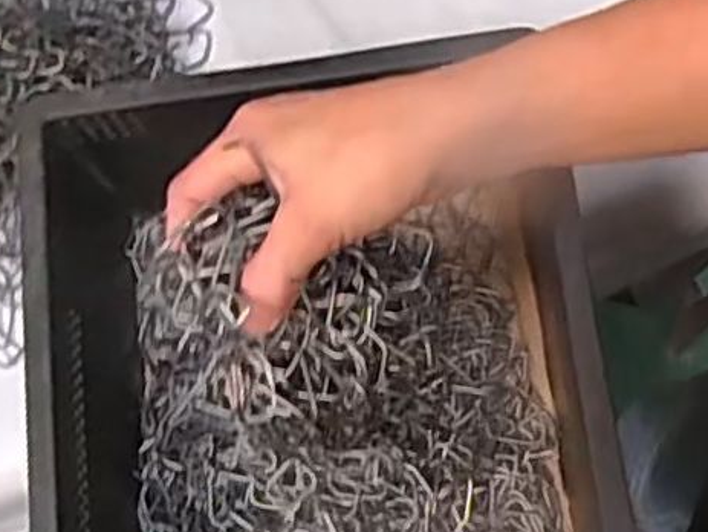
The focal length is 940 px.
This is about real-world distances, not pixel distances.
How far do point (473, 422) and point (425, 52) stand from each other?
7.21 inches

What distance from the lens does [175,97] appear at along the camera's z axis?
45.5 centimetres

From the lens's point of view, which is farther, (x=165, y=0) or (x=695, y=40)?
(x=165, y=0)

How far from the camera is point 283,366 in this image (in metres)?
0.371

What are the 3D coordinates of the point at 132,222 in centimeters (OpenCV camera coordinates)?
(-12.2, -2.2, 54.7)

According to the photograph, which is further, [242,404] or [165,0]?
[165,0]

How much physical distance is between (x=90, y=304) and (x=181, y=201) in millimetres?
190

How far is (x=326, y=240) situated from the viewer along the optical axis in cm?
33.9

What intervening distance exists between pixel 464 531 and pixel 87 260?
25.4 cm

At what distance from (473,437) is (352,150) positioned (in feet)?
0.667

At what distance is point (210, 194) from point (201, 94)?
0.329 feet

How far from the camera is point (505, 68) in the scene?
31.6 centimetres

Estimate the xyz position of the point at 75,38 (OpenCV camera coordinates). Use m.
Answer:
(-0.155, -0.126, 0.567)

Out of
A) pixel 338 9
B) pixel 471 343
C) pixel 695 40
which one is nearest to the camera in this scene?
pixel 695 40

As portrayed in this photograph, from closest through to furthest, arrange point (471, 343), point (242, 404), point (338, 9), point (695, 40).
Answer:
point (695, 40), point (242, 404), point (471, 343), point (338, 9)

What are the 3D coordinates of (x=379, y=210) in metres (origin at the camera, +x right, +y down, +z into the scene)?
(0.010, -0.019, 0.334)

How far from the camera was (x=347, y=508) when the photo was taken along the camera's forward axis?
445 mm

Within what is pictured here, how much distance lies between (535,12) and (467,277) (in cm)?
18.1

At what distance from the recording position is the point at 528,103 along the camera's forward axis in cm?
31.4

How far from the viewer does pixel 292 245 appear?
0.339 metres

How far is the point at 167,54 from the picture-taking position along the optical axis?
1.941 feet

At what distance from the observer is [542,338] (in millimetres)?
490
